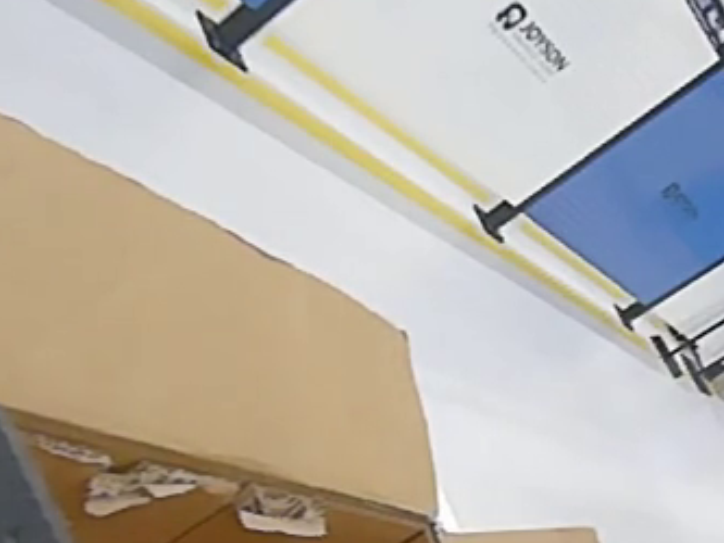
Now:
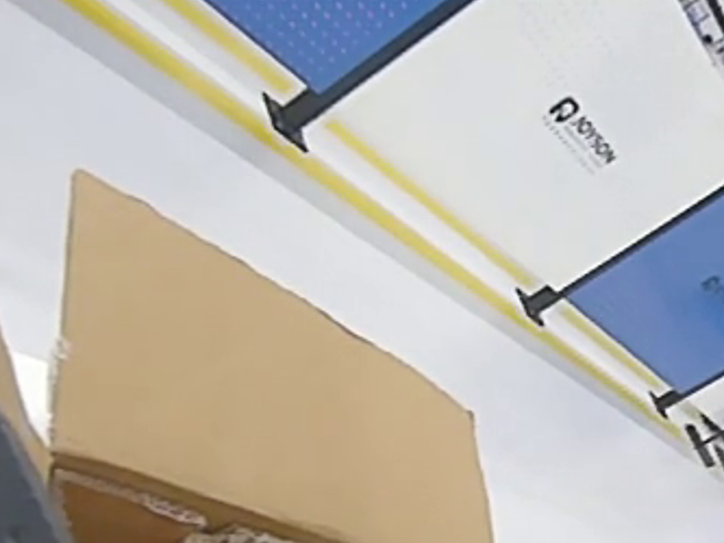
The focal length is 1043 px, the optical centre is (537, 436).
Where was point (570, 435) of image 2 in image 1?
[532, 352]
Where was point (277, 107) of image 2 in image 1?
[212, 25]
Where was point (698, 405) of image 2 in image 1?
[664, 315]
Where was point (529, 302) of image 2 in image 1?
[487, 218]
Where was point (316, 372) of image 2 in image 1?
[228, 298]
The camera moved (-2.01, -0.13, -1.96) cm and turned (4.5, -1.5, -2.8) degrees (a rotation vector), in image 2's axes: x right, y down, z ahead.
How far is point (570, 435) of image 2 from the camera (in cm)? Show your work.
Match in image 1: (532, 352)
Lens distortion: small
Corrected for the turn = (532, 352) rotated by (-4.5, 1.5, 2.8) degrees = (561, 435)
Shift in x = 561 − 570 = -9 px, too small to triangulate
Depth ≈ 372.8 cm
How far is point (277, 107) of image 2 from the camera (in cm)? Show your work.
Match in image 1: (212, 25)
Lens distortion: too large to triangulate
Depth ≈ 277.2 cm
